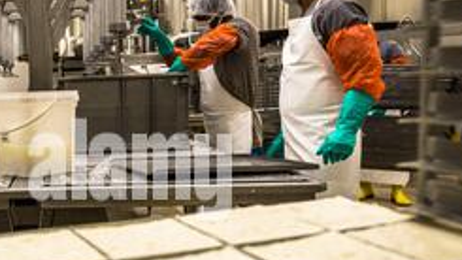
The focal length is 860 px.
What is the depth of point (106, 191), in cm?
322.1
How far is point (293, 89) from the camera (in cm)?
405.2
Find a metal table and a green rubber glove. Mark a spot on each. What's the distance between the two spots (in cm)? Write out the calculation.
Metal table: pixel (42, 195), depth ~ 322.0 cm
Green rubber glove: pixel (346, 127), depth ~ 364.4 cm
Gap across the image ~ 128.0 cm
Depth gap = 364.4 - 322.0 = 42.4 cm
Total distance = sqrt(gap across the image**2 + depth gap**2) = sqrt(128.0**2 + 42.4**2) = 134.8 cm
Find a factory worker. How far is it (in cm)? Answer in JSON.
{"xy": [325, 72], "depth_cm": 389.2}
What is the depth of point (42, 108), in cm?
325.2
